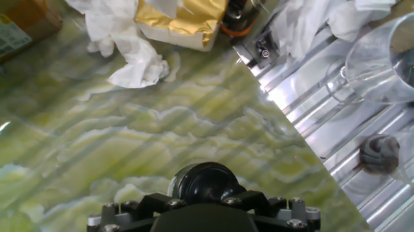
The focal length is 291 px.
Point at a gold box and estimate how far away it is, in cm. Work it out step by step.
Pixel: (178, 18)
Endpoints: (138, 25), (219, 25)
Apparent size = 219 − 138 = 81 px
Real size ≈ 9.8 cm
Depth = focal length × real size ÷ apparent size = 291 × 9.8 ÷ 81 = 35.2 cm
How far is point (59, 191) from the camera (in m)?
0.361
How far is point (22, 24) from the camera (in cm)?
32.1
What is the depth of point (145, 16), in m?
0.345
